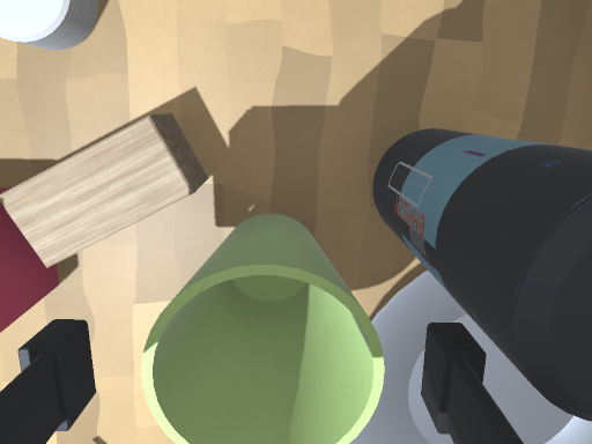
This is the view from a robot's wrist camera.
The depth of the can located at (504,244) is 9cm.
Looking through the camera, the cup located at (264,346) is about 18cm away.
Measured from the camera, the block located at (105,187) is 16cm away.
